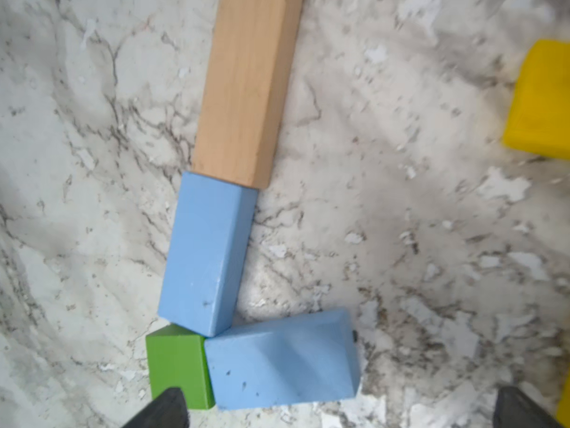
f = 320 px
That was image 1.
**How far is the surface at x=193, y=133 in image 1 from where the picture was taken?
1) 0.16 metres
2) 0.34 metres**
1

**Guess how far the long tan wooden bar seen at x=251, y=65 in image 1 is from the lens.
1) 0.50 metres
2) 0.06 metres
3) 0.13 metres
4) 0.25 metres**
3

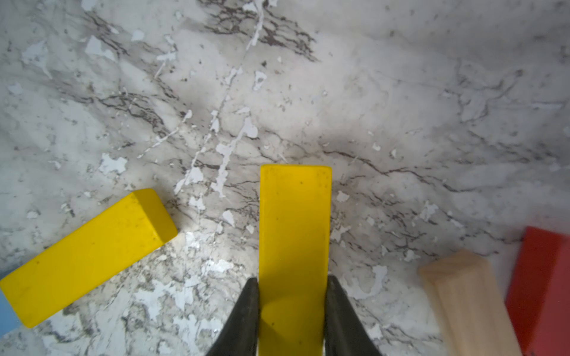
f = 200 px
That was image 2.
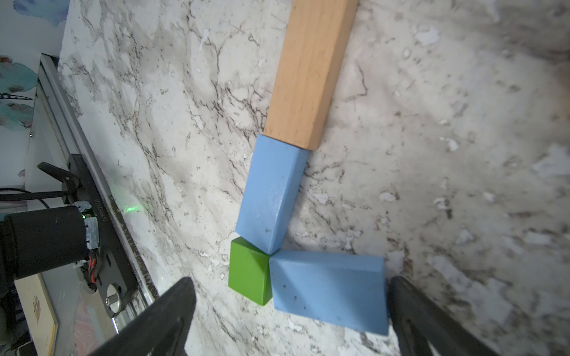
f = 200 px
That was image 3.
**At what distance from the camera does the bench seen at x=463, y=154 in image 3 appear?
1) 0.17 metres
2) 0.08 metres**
2

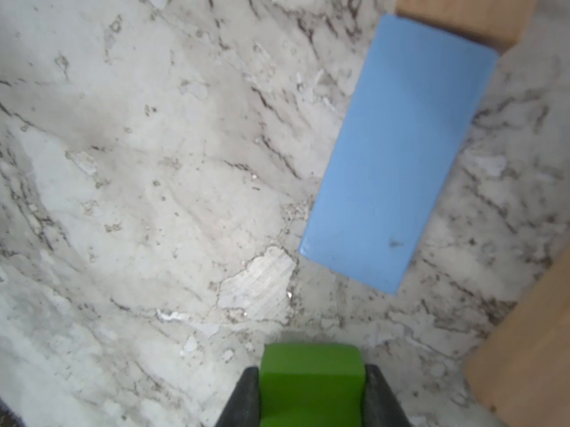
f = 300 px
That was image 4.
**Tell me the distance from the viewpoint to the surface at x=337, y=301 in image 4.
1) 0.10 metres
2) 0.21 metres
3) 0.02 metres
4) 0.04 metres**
1

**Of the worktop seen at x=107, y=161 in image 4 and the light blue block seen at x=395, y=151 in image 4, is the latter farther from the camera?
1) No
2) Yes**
1

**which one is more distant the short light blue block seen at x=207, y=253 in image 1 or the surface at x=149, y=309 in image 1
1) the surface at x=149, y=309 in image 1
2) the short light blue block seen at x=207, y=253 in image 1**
1

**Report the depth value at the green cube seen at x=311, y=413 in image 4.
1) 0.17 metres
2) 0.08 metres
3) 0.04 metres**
2

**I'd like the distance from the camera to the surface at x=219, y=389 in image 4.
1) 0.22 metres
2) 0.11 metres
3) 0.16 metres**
2

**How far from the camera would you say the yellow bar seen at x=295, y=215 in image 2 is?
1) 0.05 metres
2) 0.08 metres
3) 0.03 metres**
2

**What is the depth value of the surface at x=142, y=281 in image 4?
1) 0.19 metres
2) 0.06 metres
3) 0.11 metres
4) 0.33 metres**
3

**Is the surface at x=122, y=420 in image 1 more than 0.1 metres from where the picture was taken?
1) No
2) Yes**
2

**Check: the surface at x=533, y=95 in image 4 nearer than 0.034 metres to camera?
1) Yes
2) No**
2

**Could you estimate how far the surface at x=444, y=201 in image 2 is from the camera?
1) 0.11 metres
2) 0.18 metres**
1

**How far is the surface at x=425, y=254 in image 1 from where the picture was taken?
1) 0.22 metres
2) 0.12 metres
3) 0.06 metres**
2

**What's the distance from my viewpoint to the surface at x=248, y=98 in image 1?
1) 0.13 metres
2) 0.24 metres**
1

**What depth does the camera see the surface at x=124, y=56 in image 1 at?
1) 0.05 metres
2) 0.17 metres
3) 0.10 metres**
2

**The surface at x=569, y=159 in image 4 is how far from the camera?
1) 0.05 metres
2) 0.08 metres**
2

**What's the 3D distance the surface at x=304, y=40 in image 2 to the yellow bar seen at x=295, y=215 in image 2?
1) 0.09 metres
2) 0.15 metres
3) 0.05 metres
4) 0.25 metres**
1

